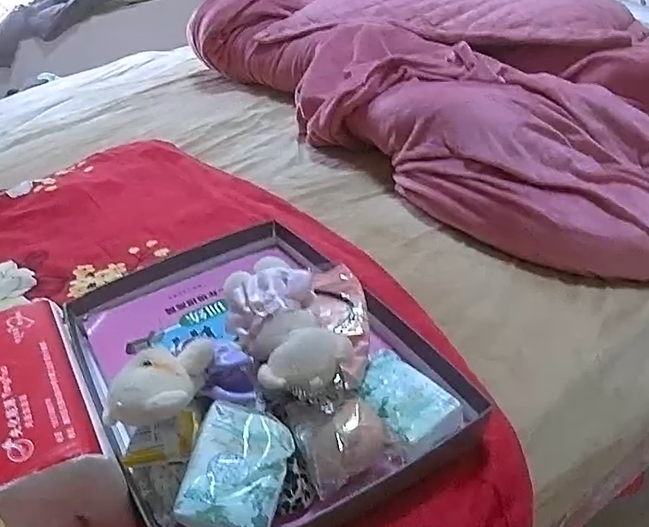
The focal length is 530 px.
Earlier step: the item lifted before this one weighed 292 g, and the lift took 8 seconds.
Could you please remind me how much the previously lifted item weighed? 292 g
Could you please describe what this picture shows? A shallow box holding plush toys and small packets sits on a bed, with a tissue-like package beside it and rumpled bedding behind.
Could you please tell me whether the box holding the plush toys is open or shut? The box is open.
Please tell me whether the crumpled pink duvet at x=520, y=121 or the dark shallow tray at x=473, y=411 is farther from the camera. crumpled pink duvet
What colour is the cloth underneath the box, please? The cloth is mainly red.
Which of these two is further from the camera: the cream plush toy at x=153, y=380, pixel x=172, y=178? pixel x=172, y=178
